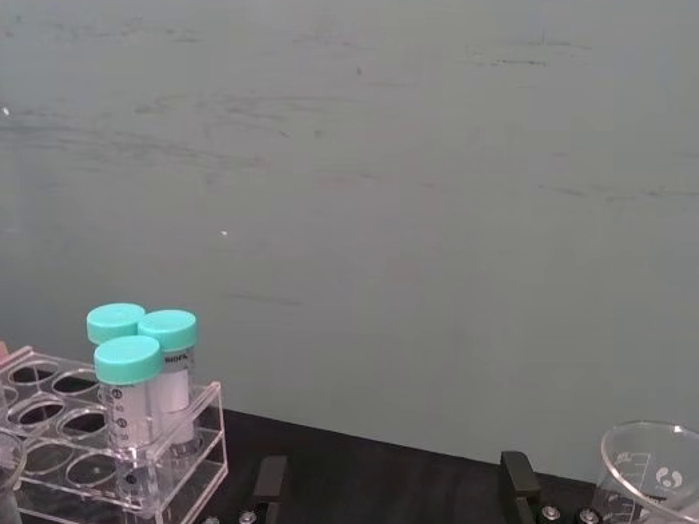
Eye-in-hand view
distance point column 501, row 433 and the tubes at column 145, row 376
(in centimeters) 56.6 cm
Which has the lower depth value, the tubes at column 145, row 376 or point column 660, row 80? the tubes at column 145, row 376
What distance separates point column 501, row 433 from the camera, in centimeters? 71.3 cm
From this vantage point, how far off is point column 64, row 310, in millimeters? 847 mm
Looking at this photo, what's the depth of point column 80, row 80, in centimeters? 70.2 cm
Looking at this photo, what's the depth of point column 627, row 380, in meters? 0.643 m
